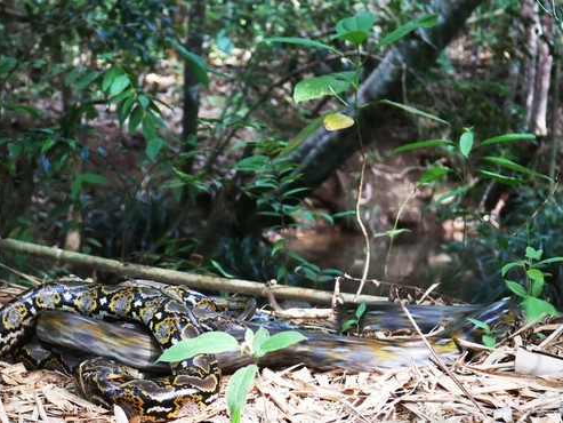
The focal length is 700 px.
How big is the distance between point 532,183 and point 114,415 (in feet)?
31.6

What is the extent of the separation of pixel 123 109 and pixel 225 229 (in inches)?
177

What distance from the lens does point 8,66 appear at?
165 inches

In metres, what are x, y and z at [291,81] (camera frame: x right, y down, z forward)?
(0.13, -1.66, 8.90)

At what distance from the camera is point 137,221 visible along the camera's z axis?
357 inches

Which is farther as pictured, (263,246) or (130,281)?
(263,246)

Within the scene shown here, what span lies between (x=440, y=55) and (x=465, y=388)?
15.7 ft

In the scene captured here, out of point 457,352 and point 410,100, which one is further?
point 410,100

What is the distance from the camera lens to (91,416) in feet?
7.82

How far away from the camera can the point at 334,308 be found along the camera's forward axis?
330cm

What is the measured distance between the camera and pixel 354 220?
38.8ft

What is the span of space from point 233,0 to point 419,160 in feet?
23.6

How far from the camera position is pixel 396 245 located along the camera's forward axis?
11370 millimetres

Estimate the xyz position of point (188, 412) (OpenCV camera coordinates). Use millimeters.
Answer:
(-324, 702, 2422)

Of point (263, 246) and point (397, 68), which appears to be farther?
point (263, 246)

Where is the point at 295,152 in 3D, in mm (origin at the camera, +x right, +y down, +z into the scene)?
(143, -619, 7334)

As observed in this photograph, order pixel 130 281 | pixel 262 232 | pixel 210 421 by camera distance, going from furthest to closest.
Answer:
pixel 262 232
pixel 130 281
pixel 210 421

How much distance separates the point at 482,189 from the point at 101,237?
18.2 feet

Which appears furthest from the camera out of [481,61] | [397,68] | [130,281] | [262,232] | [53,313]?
[481,61]

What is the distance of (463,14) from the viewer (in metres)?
6.79

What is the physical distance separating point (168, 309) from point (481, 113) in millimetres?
6922

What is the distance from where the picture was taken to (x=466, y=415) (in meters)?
2.27

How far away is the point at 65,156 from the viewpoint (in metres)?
4.59
